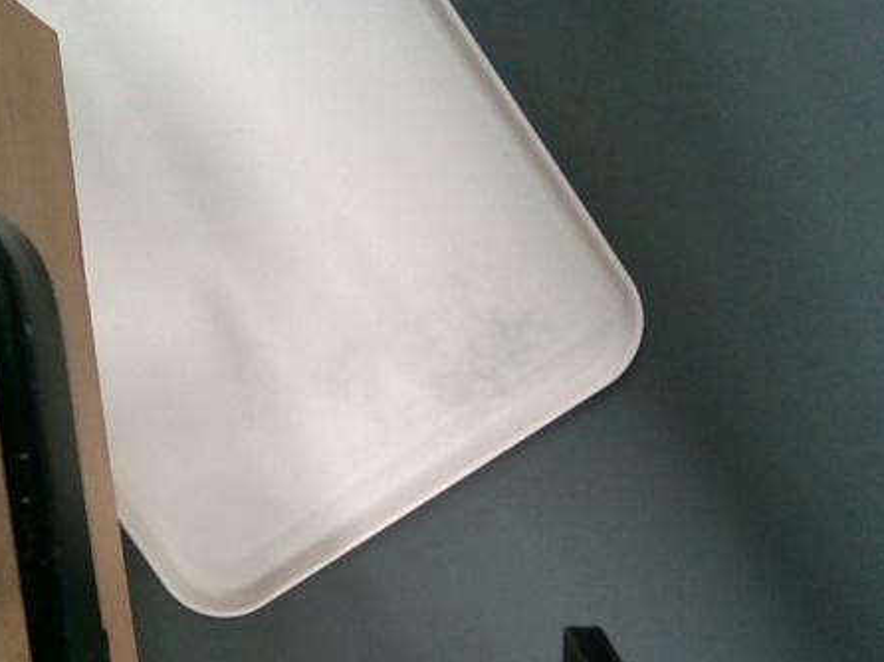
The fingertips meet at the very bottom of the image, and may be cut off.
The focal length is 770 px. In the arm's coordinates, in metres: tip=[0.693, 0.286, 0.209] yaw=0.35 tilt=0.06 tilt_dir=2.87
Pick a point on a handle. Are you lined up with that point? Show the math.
Handle: pixel (34, 460)
Going straight down, the gripper lands at: (383, 445)
Offset right in the picture: about -0.035 m
Offset up in the picture: about 0.047 m
Picture right, in the arm's axes = (cos(yaw), sin(yaw)) = (cos(0.35), sin(0.35)) = (0.939, 0.343)
Picture up, in the arm's axes = (-sin(yaw), cos(yaw)) = (-0.343, 0.939)
Move = offset right * picture right + offset up * picture up = -0.035 * (0.939, 0.343) + 0.047 * (-0.343, 0.939) = (-0.049, 0.032) m
Target = tip + move = (0.693, 0.286) + (-0.049, 0.032) = (0.644, 0.318) m
Length of the move = sqrt((-0.049)^2 + 0.032^2) = 0.059 m
Lined up (within 0.02 m)? 0.059 >= 0.02, so no
